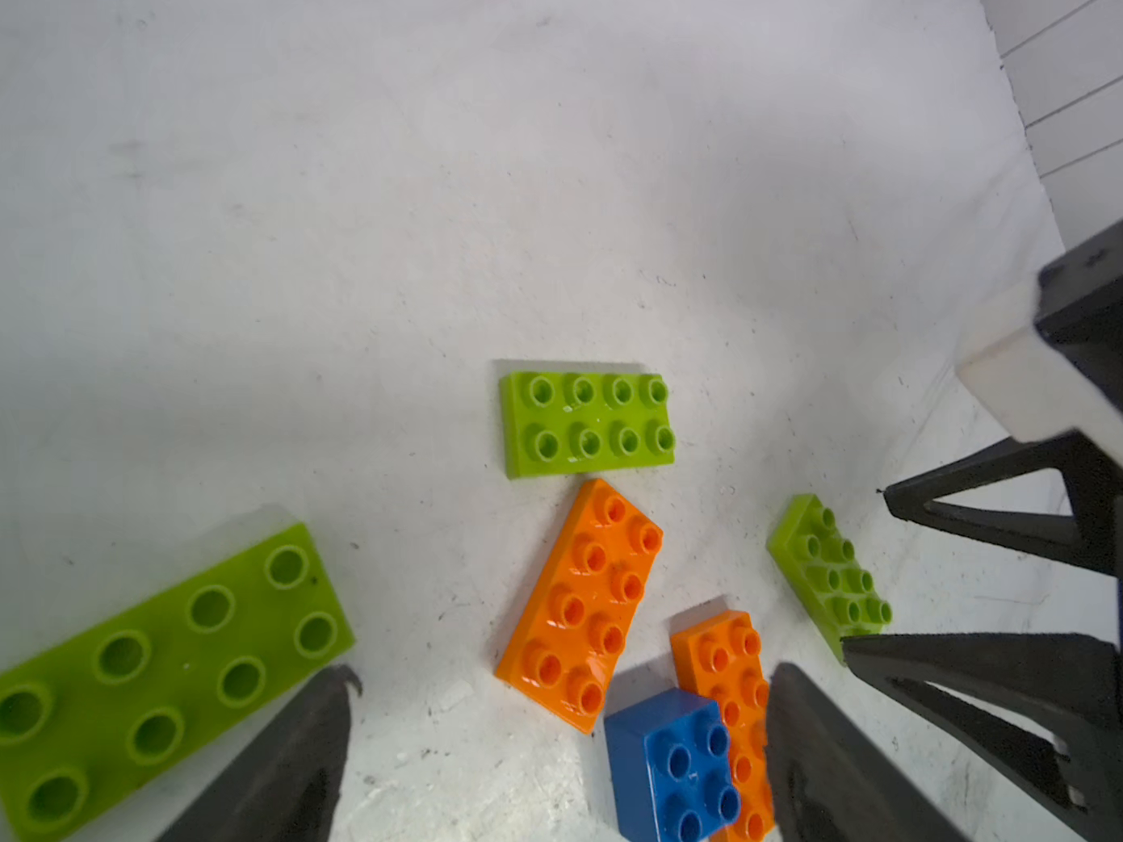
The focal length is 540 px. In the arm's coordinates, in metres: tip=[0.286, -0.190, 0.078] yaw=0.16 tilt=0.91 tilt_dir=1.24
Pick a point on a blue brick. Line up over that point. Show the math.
Blue brick: pixel (668, 742)
Going straight down, the gripper lands at: (411, 642)
Gap right in the picture ~ 0.070 m
Gap up in the picture ~ -0.026 m
Picture right, in the arm's axes = (cos(yaw), sin(yaw)) = (cos(0.16), sin(0.16)) = (0.987, 0.159)
Picture up, in the arm's axes = (-sin(yaw), cos(yaw)) = (-0.159, 0.987)
Move = gap right * picture right + gap up * picture up = 0.070 * (0.987, 0.159) + (-0.026) * (-0.159, 0.987) = (0.073, -0.015) m
New position = tip + move = (0.286, -0.190) + (0.073, -0.015) = (0.359, -0.205) m
Distance to move = sqrt(0.073**2 + (-0.015)**2) = 0.075 m
Lined up to begin with (within 0.02 m)? 0.075 >= 0.02, so no
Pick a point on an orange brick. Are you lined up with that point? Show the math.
Orange brick: pixel (571, 630)
Going straight down, the gripper lands at: (411, 642)
Gap right in the picture ~ 0.045 m
Gap up in the picture ~ 0.001 m
Picture right, in the arm's axes = (cos(yaw), sin(yaw)) = (cos(0.16), sin(0.16)) = (0.987, 0.159)
Picture up, in the arm's axes = (-sin(yaw), cos(yaw)) = (-0.159, 0.987)
Move = gap right * picture right + gap up * picture up = 0.045 * (0.987, 0.159) + 0.001 * (-0.159, 0.987) = (0.044, 0.008) m
New position = tip + move = (0.286, -0.190) + (0.044, 0.008) = (0.330, -0.182) m
Distance to move = sqrt(0.044**2 + 0.008**2) = 0.045 m
Lined up (within 0.02 m)? 0.045 >= 0.02, so no
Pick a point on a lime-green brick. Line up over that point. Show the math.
Lime-green brick: pixel (130, 694)
Going straight down, the gripper lands at: (411, 642)
Gap right in the picture ~ -0.060 m
Gap up in the picture ~ -0.004 m
Picture right, in the arm's axes = (cos(yaw), sin(yaw)) = (cos(0.16), sin(0.16)) = (0.987, 0.159)
Picture up, in the arm's axes = (-sin(yaw), cos(yaw)) = (-0.159, 0.987)
Move = gap right * picture right + gap up * picture up = -0.060 * (0.987, 0.159) + (-0.004) * (-0.159, 0.987) = (-0.059, -0.013) m
New position = tip + move = (0.286, -0.190) + (-0.059, -0.013) = (0.227, -0.203) m
Distance to move = sqrt((-0.059)**2 + (-0.013)**2) = 0.060 m
Lined up to begin with (within 0.02 m)? 0.060 >= 0.02, so no
